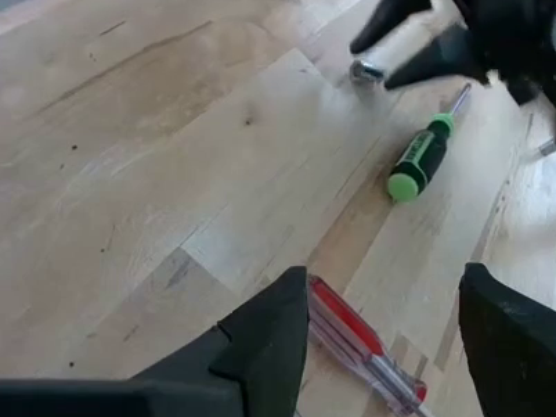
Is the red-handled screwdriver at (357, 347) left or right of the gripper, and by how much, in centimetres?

Left by 0.4 centimeters

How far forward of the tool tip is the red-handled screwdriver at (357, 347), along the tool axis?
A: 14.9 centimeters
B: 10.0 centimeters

B

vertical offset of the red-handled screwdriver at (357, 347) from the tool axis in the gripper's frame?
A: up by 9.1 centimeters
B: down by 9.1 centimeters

B

